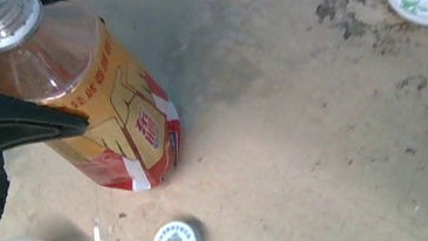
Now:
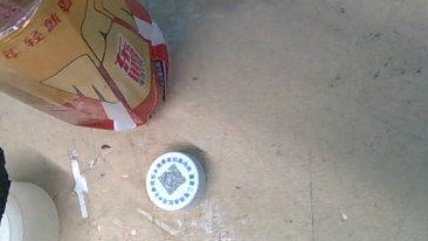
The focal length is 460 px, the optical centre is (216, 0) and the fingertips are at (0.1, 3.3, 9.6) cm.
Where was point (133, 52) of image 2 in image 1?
[151, 120]
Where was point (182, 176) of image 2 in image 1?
out of view
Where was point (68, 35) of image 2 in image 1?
[101, 101]
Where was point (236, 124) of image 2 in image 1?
[231, 200]
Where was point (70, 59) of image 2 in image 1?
[102, 119]
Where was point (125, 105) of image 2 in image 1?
[142, 164]
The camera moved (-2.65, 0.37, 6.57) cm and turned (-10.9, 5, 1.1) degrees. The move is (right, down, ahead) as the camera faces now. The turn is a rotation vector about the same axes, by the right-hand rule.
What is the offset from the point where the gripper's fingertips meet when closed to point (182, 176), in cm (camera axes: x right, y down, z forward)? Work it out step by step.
In image 1: out of view, so can't triangulate
Depth by eye ≈ 23.9 cm
Right of the camera = (x - centre x) · depth / focal length = (182 - 216) · 23.9 / 460 = -1.8 cm
Down from the camera = (y - centre y) · depth / focal length = (176 - 0) · 23.9 / 460 = 9.1 cm
From the fingertips = (right, down, depth) - fingertips = (-1.8, 9.1, 23.9) - (0.1, 3.3, 9.6) = (-1.9, 5.8, 14.3) cm
Is that point where the fingertips would close? no
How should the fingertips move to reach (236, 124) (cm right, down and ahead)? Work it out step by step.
In image 1: (231, 200)
Lens distortion: small
Corrected for the turn = (231, 200) rotated by (10.9, -5, -1.1) degrees = (194, 103)
Shift in x = 194 - 236 = -42 px
Pixels from centre = 194 - 216 = -22 px
Depth = (focal length · move right - pixels from centre · move ahead) / shift = (460 · (-2.65) - (-22) · 6.57) / (-42) = (-1219 - (-144.54)) / (-42) = -1074.46 / (-42) = 25.6 cm
Right of the camera = (x - centre x) · depth / focal length = (236 - 216) · 25.6 / 460 = 1.1 cm
Down from the camera = (y - centre y) · depth / focal length = (124 - 0) · 25.6 / 460 = 6.9 cm
From the fingertips = (right, down, depth) - fingertips = (1.1, 6.9, 25.6) - (0.1, 3.3, 9.6) = (1.0, 3.6, 16.0) cm
Is that point where the fingertips would close? no
